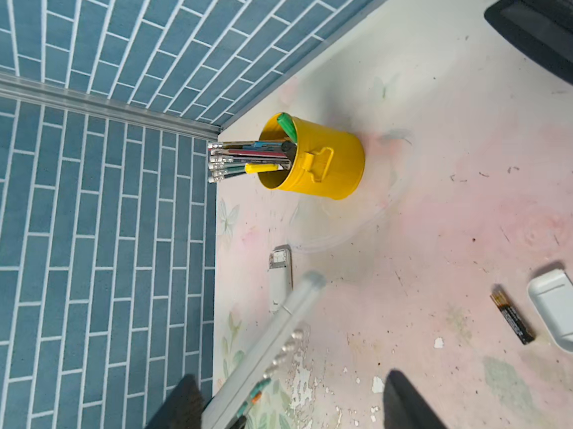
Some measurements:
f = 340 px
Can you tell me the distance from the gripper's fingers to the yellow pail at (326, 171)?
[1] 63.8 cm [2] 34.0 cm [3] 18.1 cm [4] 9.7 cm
[2]

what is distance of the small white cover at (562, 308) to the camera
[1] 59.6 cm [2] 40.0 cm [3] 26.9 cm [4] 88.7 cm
[3]

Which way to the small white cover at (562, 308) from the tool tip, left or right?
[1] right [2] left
[1]

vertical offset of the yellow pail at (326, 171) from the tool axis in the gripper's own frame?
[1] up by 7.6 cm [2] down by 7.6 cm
[2]

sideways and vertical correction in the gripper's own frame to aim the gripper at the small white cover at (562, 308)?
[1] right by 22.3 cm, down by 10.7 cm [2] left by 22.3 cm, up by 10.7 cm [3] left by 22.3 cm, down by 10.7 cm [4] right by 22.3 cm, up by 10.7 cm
[1]

